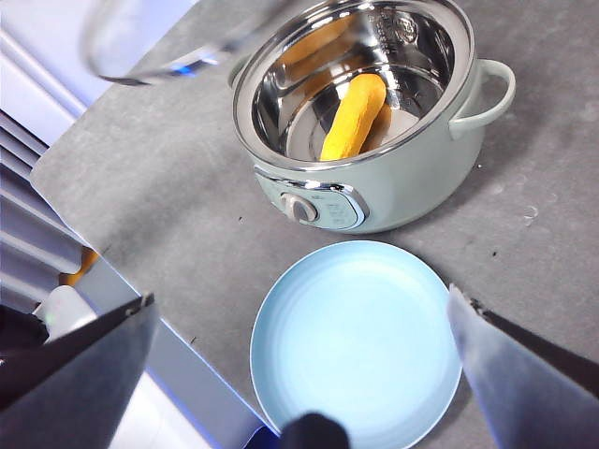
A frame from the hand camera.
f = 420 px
<question>What's the spacing between the jaw tips and the steamer at 374,179?
[1] 24 centimetres
[2] 53 centimetres</question>
<answer>[1] 24 centimetres</answer>
